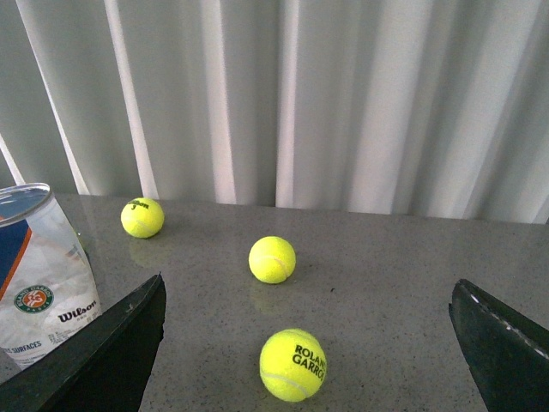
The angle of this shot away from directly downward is 61°.
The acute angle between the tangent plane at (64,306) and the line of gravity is 5°.
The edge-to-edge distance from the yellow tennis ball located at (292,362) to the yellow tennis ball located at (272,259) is 12.9 cm.
